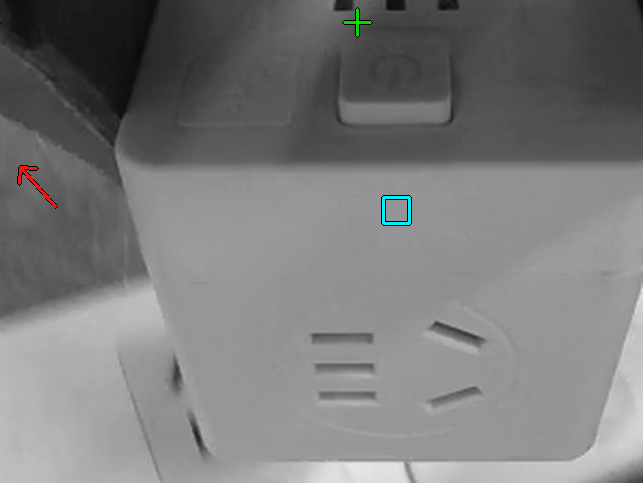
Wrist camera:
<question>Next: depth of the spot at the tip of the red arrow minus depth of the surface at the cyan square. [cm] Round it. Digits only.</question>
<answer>14</answer>
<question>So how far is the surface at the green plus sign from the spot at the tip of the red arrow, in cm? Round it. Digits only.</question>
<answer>16</answer>
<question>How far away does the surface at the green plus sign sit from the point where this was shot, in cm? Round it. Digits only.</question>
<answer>11</answer>
